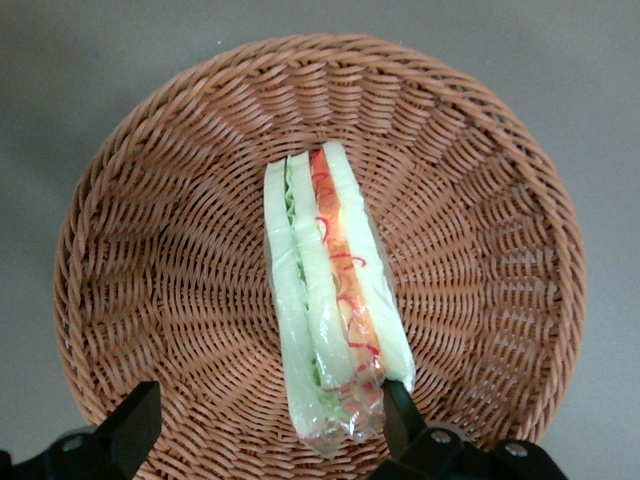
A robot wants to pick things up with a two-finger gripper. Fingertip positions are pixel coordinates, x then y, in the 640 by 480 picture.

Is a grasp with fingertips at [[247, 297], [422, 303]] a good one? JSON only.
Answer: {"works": true}

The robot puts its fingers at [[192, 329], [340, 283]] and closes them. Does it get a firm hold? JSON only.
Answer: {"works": false, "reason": "finger_hits_object"}

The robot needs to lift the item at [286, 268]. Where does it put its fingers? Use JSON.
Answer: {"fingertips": [[253, 302], [411, 269]]}

